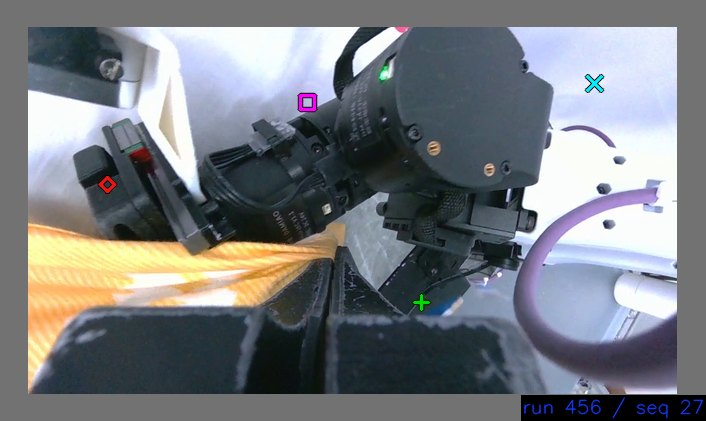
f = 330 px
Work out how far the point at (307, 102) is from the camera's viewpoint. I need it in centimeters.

28.7

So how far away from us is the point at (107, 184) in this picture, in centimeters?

11.5

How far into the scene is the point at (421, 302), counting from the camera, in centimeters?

51.8

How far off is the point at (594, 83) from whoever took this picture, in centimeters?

52.0

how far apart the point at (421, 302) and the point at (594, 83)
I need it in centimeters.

44.4

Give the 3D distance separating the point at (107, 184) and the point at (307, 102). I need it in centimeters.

19.8

